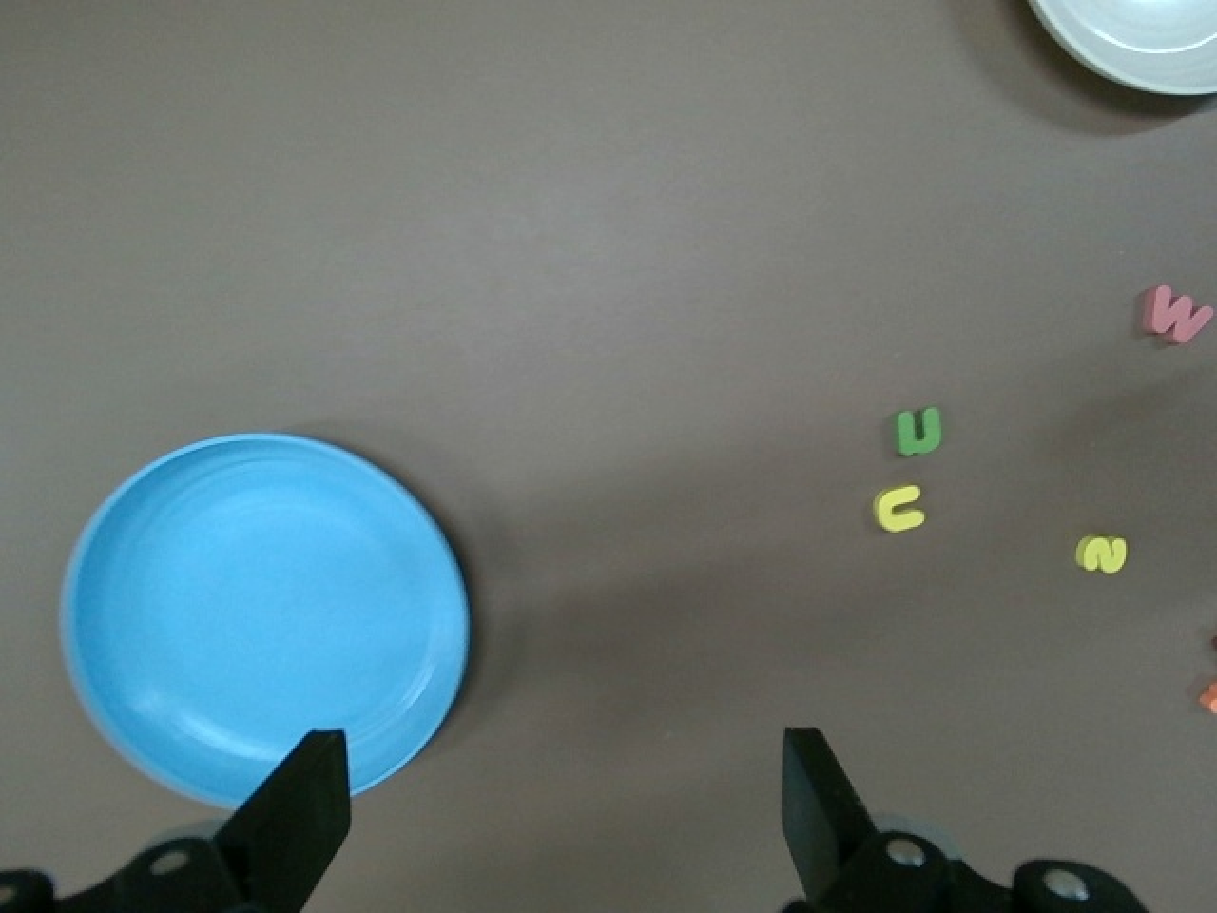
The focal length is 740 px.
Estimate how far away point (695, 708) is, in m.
0.42
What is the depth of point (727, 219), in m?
0.38
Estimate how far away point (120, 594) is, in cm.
37.7
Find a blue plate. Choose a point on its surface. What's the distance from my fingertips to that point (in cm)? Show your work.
Where the fingertips would meet: pixel (568, 743), depth ≈ 16.4 cm
Blue plate: pixel (263, 594), depth ≈ 38.8 cm
Ahead = object depth - fingertip depth = 38.8 - 16.4 = 22.4 cm
Right of the fingertips ≈ -17.5 cm
Down from the fingertips ≈ 0.6 cm
Straight-line distance = √(ahead² + right² + down²) = √(22.4² + (-17.5)² + 0.6²) = 28.4 cm
